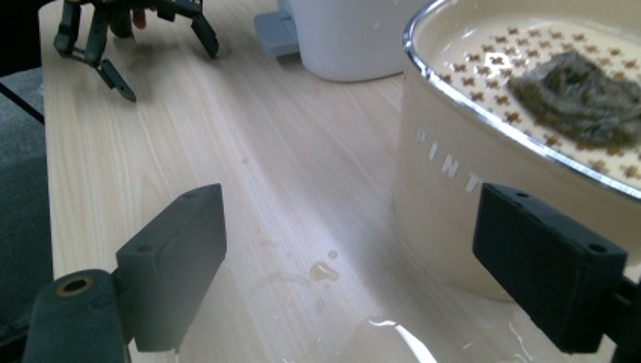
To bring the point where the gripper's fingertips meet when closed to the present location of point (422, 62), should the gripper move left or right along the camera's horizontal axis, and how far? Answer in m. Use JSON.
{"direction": "right", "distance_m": 0.032}

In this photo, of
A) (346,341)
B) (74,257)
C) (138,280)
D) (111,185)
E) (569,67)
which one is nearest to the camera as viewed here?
(138,280)

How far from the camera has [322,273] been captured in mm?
216

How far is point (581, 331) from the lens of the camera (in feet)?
0.216

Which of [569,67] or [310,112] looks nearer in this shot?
[569,67]

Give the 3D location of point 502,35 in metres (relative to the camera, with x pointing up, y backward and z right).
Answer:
(0.083, -0.185, 0.104)

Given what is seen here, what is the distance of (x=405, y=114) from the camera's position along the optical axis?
16.3 centimetres

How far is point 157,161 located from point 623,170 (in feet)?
0.980

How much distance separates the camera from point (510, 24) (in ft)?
0.618

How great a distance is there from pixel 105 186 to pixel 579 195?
30.4cm

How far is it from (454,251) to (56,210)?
0.288m

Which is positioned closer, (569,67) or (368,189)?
(569,67)

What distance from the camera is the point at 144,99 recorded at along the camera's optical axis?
1.070ft

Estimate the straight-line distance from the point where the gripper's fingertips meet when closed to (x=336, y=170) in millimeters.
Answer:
152

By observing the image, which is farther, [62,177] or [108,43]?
[108,43]

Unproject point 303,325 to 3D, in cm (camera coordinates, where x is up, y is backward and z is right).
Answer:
(-8.7, -19.8, -1.0)

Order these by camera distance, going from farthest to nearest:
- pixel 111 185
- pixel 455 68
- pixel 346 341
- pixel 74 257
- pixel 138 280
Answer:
pixel 111 185
pixel 74 257
pixel 346 341
pixel 455 68
pixel 138 280

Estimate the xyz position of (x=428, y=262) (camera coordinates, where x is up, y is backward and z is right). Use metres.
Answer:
(-0.053, -0.214, 0.071)

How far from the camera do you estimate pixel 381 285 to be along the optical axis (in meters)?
0.210

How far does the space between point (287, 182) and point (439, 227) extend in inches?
4.87

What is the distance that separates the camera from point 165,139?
0.958 ft

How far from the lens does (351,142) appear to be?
28.0 centimetres

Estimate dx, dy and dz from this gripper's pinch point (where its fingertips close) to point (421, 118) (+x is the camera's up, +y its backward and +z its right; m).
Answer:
(0.034, -0.034, 0.036)

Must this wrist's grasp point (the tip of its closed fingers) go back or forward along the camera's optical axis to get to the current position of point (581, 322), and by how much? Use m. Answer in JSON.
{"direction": "back", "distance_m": 0.047}

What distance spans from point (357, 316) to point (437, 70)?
0.148m

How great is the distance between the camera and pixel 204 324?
20.1 cm

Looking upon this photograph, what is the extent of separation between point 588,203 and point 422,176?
0.232 feet
